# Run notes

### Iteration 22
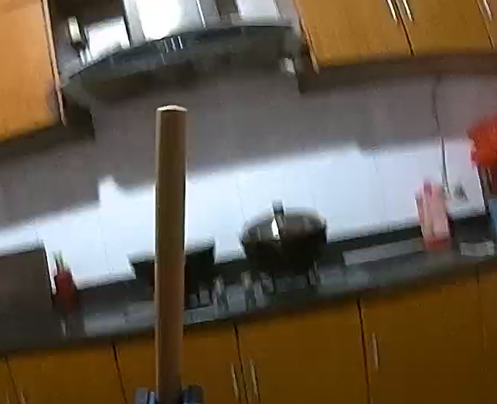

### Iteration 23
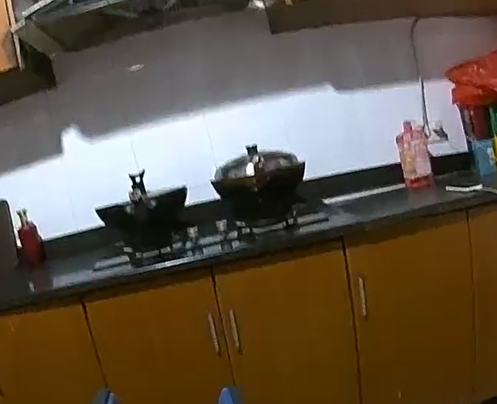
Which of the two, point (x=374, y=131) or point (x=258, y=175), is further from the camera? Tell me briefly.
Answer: Point (x=374, y=131) is further.
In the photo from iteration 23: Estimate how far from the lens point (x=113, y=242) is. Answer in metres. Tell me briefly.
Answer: I'd say 1.84 meters.
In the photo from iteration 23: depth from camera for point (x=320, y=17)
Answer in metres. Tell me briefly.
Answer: 1.76 meters.
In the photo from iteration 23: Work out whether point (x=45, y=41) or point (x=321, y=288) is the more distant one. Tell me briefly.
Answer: That's point (x=45, y=41).
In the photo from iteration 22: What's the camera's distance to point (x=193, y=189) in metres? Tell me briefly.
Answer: 1.98 meters.
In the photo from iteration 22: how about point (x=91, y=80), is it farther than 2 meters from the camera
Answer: no
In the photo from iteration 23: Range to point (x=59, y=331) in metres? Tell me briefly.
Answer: Estimated at 1.29 meters.
